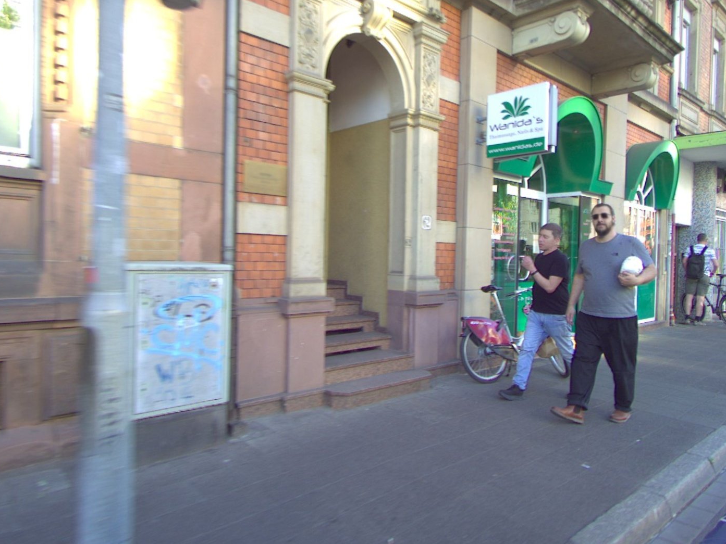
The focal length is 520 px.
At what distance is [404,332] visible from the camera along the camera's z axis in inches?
226

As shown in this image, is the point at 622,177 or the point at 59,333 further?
the point at 622,177

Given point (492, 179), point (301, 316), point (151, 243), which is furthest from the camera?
point (492, 179)

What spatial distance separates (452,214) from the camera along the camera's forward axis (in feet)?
20.6

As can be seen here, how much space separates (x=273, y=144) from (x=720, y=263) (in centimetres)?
1141

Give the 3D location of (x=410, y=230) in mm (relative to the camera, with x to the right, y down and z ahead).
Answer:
(520, -440, 5744)

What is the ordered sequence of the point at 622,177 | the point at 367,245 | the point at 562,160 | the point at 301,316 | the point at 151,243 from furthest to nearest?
the point at 622,177
the point at 562,160
the point at 367,245
the point at 301,316
the point at 151,243

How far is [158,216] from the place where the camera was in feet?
12.2

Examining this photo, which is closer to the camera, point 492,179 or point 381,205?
point 381,205

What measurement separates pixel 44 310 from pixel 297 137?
7.98 feet

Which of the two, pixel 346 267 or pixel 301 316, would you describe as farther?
pixel 346 267

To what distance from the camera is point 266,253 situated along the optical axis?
14.4ft

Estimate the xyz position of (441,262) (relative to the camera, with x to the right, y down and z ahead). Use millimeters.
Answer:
(909, -104, 6145)

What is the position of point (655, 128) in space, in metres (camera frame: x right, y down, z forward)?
(5.86, -2.78, 10.87)

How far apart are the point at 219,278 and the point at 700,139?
1134cm

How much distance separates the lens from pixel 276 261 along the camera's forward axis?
14.7 feet

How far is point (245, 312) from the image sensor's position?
13.7 ft

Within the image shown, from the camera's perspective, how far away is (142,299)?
3.23m

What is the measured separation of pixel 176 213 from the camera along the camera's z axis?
3.81 m

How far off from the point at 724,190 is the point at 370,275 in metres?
11.8

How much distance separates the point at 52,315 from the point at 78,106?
1.33 metres

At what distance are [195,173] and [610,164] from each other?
297 inches

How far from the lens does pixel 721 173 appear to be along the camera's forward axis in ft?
44.5
